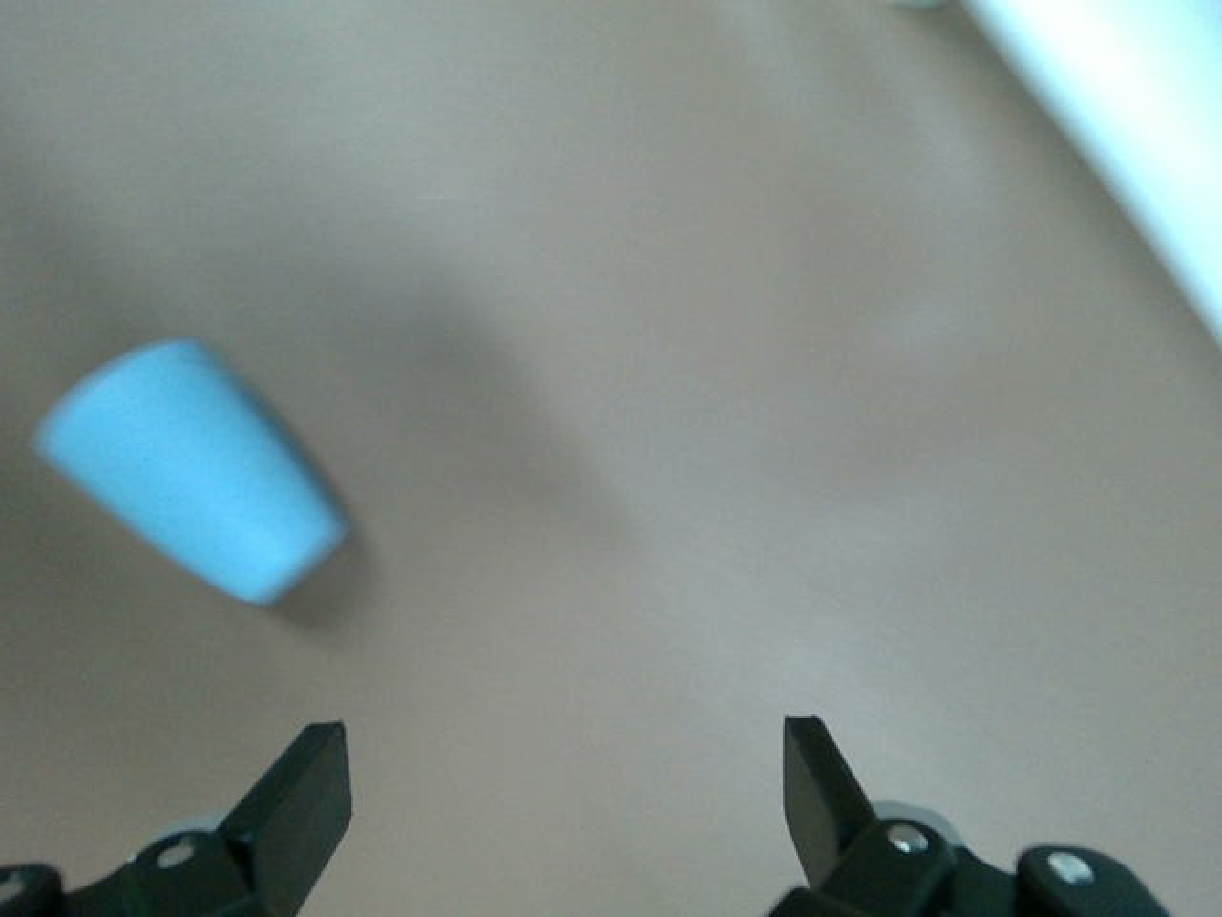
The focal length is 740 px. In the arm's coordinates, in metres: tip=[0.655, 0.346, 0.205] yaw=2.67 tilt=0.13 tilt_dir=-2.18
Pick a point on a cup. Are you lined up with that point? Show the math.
Cup: pixel (193, 469)
Going straight down, the gripper lands at: (583, 587)
Offset right in the image ≈ -0.156 m
Offset up in the image ≈ 0.062 m
Image right, in the arm's axes = (cos(yaw), sin(yaw)) = (cos(2.67), sin(2.67)) = (-0.891, 0.454)
Image up, in the arm's axes = (-sin(yaw), cos(yaw)) = (-0.454, -0.891)
Move = offset right * image right + offset up * image up = -0.156 * (-0.891, 0.454) + 0.062 * (-0.454, -0.891) = (0.111, -0.126) m
Target = tip + move = (0.655, 0.346) + (0.111, -0.126) = (0.766, 0.220) m
Length of the move = sqrt(0.111^2 + (-0.126)^2) = 0.168 m
Lined up (within 0.02 m)? 0.168 >= 0.02, so no
